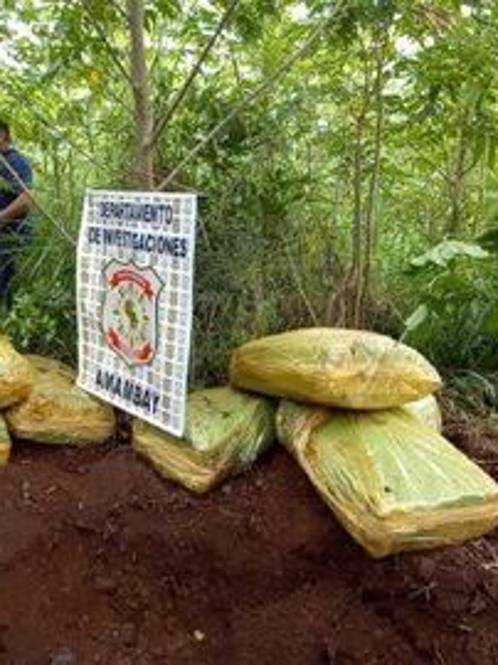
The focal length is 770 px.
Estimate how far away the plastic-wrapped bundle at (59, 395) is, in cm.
248.9
